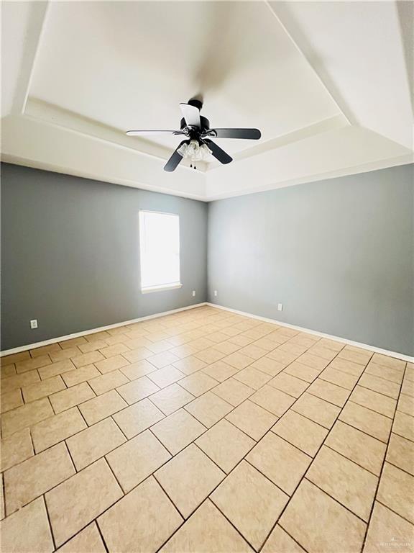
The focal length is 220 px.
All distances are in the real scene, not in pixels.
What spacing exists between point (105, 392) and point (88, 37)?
2821 millimetres

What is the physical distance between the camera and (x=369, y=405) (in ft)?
6.34

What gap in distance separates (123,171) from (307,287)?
3278 mm

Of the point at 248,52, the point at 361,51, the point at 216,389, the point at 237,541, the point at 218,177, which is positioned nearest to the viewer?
the point at 237,541

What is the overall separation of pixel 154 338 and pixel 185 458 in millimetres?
2002

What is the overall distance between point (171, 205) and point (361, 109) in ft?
10.2

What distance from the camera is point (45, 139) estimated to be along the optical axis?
2535 mm

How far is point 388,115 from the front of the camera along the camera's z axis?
1855mm

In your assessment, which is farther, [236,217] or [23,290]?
[236,217]

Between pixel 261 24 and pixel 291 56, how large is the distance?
0.39m

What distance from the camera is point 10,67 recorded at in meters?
1.51

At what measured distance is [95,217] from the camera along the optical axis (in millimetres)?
3336

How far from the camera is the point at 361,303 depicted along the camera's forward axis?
298cm

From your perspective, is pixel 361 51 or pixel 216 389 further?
pixel 216 389

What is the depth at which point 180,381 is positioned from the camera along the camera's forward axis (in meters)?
2.26

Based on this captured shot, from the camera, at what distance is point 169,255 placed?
14.6ft

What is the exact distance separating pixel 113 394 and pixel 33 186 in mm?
2699

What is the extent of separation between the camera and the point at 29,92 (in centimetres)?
216

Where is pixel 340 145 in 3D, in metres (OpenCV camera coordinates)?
(1.61, -1.58, 2.67)

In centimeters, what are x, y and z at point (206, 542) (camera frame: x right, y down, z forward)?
(0, 123, 103)

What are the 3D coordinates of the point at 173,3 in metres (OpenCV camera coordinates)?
(-0.20, -1.63, 1.32)

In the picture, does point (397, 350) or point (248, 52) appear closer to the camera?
point (248, 52)

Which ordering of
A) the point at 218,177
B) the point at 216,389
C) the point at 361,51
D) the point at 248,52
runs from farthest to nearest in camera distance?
the point at 218,177, the point at 216,389, the point at 248,52, the point at 361,51
